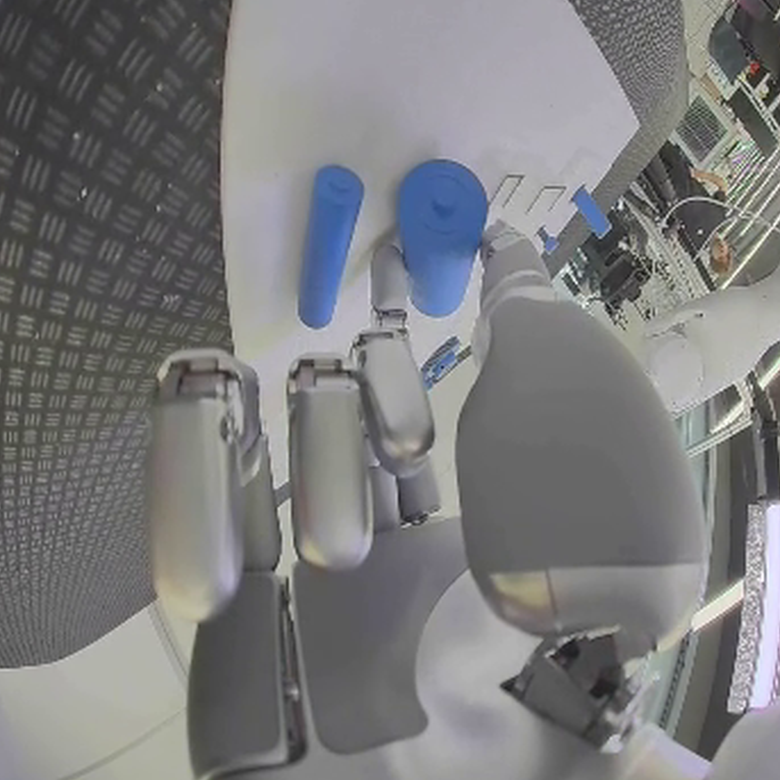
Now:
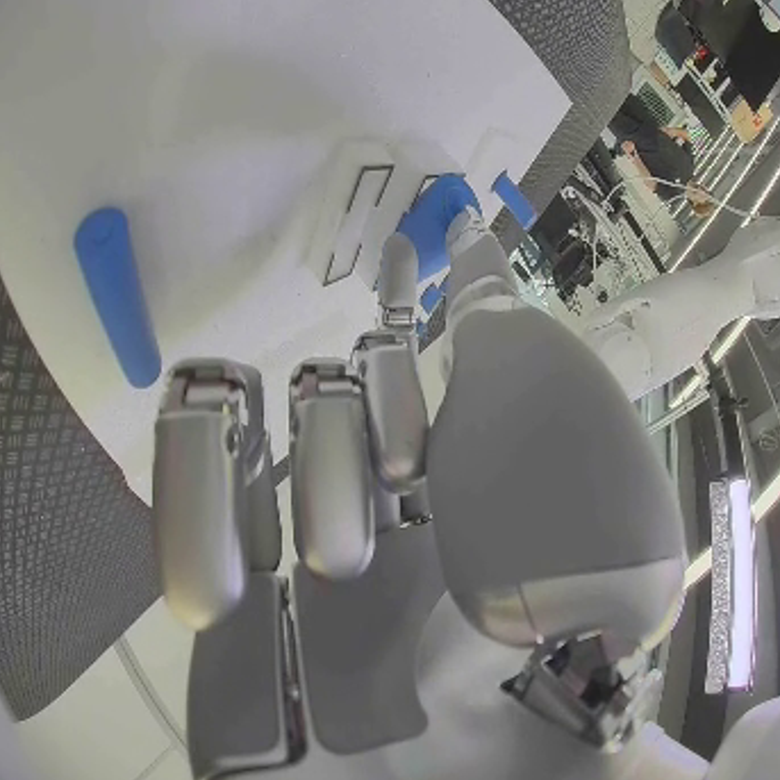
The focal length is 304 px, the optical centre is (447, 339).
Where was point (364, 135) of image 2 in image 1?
[503, 148]
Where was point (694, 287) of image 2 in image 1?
[744, 304]
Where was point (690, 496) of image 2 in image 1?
[724, 524]
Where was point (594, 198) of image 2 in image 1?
[648, 213]
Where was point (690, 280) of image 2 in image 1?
[740, 298]
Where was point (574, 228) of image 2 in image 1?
[624, 241]
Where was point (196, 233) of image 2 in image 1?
[379, 205]
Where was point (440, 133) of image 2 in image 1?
[548, 150]
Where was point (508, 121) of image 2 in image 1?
[593, 142]
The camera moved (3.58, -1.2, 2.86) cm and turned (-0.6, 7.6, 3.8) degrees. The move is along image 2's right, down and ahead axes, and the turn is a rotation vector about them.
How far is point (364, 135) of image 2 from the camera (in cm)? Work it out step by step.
Match in image 1: (503, 148)
Lens distortion: too large to triangulate
Depth by eye ≈ 10.5 cm
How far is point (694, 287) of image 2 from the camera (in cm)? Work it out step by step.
Match in image 1: (744, 304)
Lens distortion: too large to triangulate
Depth by eye ≈ 30.2 cm
